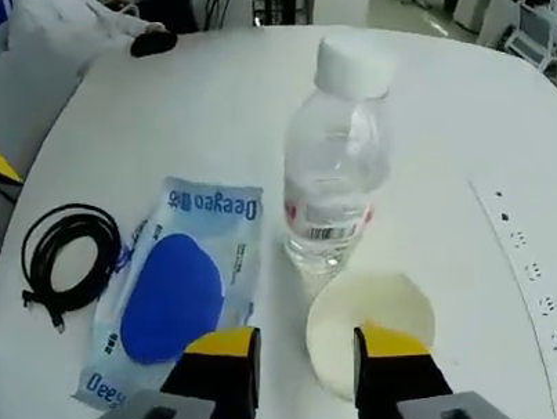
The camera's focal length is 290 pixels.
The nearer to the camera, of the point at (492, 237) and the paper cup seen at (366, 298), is the paper cup seen at (366, 298).
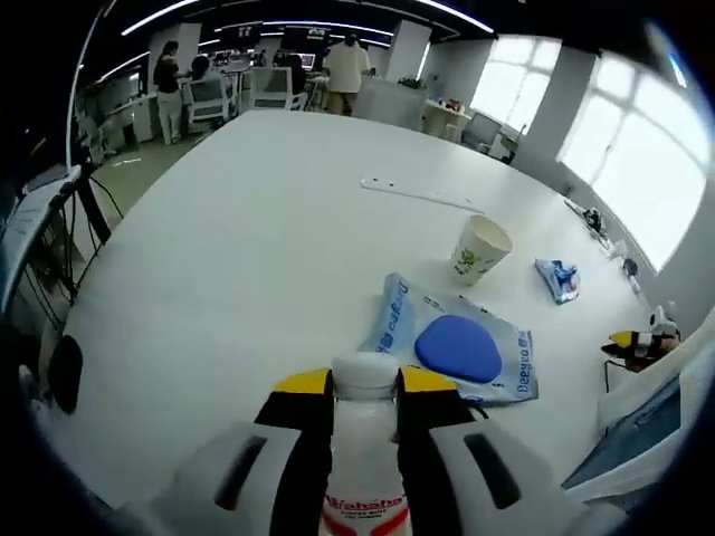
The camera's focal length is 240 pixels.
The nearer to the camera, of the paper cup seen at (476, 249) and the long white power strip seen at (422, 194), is the paper cup.
